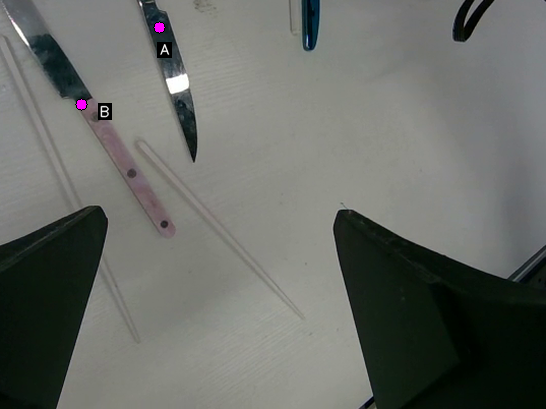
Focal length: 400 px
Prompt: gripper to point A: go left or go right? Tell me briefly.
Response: Confirmed: left.

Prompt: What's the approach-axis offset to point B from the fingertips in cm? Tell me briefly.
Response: Something like 12.1 centimetres.

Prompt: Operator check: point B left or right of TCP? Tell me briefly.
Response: Left for point B.

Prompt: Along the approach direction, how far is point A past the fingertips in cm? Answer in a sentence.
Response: It's 17.9 centimetres.

